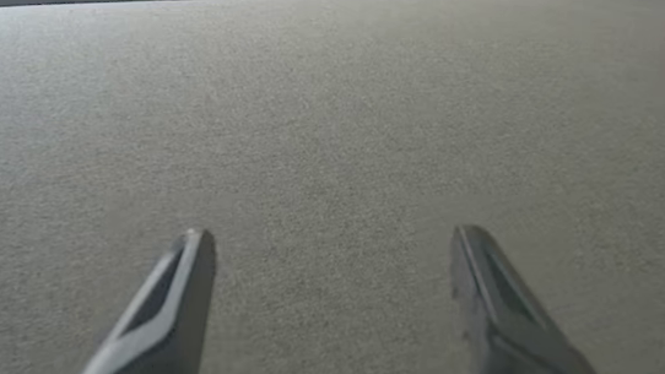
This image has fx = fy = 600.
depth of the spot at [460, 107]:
11.3 inches
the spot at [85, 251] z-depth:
7.4 inches
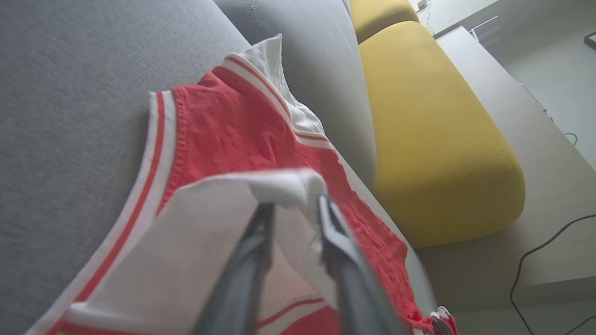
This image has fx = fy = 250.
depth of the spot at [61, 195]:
3.6 inches
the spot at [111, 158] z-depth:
4.4 inches
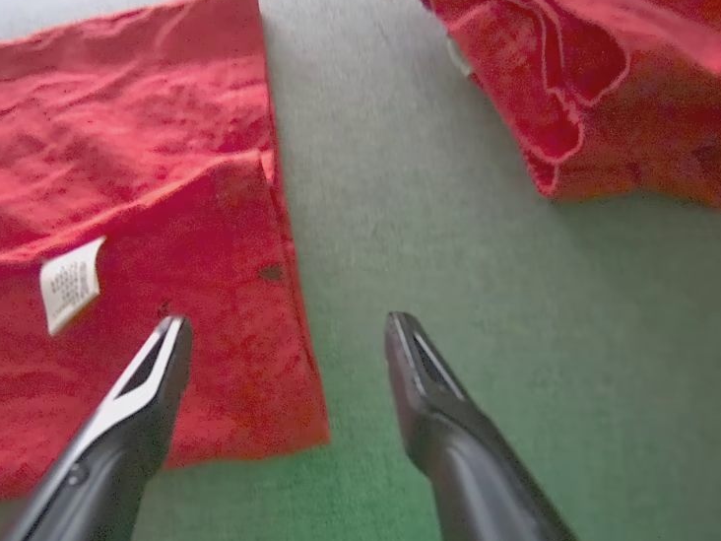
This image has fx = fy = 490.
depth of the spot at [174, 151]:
7.5 inches
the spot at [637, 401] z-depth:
6.2 inches
